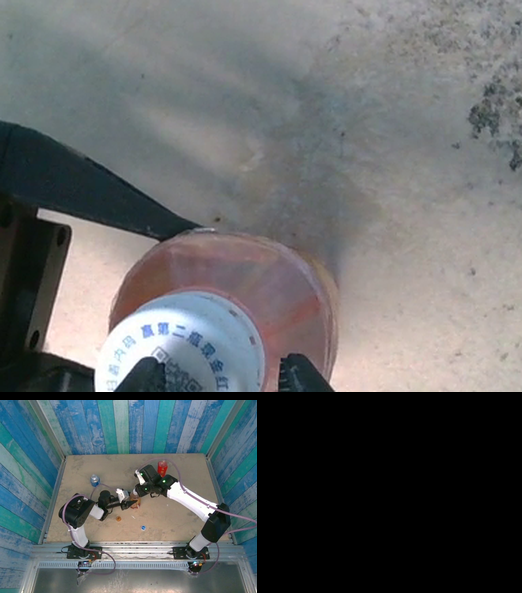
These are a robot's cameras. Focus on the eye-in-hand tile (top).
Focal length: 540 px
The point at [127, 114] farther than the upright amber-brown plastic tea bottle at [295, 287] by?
16.1 centimetres
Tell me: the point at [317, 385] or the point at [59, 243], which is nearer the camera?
the point at [317, 385]
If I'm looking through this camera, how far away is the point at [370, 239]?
28.4 centimetres
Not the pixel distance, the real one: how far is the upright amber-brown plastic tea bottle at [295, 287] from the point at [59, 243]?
9.9 centimetres
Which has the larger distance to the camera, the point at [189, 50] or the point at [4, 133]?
the point at [189, 50]
